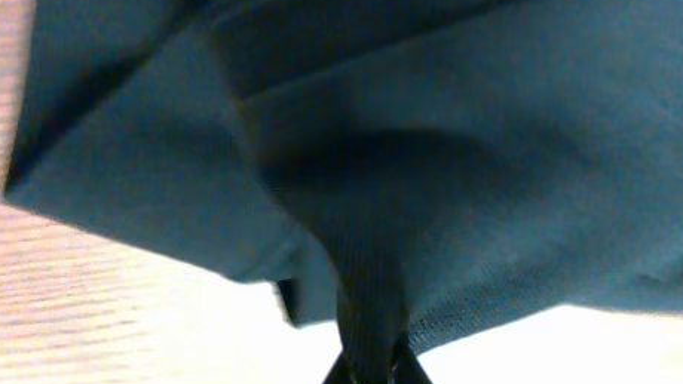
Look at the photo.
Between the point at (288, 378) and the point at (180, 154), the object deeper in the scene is the point at (288, 378).
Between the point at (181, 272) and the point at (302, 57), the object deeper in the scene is the point at (181, 272).
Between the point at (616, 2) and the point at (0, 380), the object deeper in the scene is the point at (0, 380).
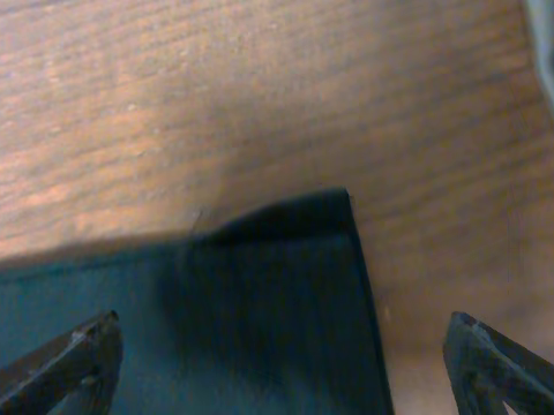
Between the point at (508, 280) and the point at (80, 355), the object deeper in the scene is the point at (508, 280).
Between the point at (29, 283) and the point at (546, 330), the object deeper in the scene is the point at (29, 283).
